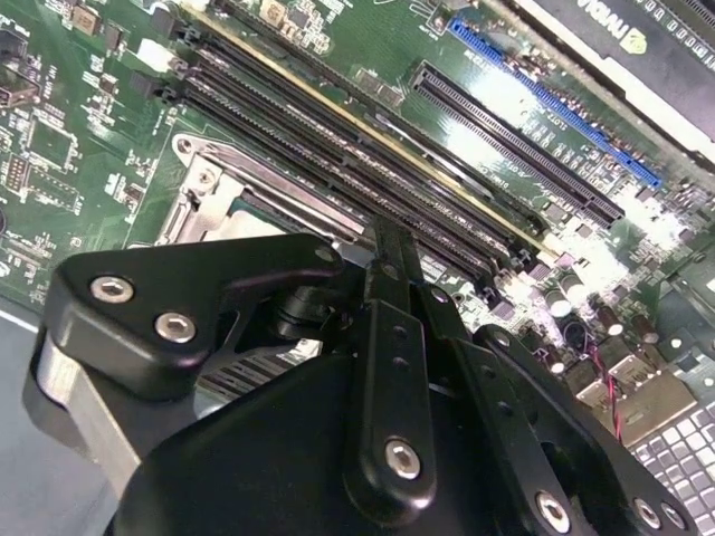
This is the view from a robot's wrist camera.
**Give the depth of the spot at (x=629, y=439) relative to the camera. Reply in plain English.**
From where the picture was taken, the spot at (x=629, y=439) is about 18.1 centimetres away.

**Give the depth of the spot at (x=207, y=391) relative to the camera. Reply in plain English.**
From where the picture was taken, the spot at (x=207, y=391) is about 23.1 centimetres away.

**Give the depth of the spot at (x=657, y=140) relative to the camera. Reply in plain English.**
From where the picture was taken, the spot at (x=657, y=140) is about 8.6 centimetres away.

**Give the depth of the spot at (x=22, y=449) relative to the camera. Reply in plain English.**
From where the picture was taken, the spot at (x=22, y=449) is about 17.4 centimetres away.

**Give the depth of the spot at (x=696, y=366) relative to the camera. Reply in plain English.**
From where the picture was taken, the spot at (x=696, y=366) is about 17.0 centimetres away.

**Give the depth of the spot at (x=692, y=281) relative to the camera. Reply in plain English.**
From where the picture was taken, the spot at (x=692, y=281) is about 17.2 centimetres away.

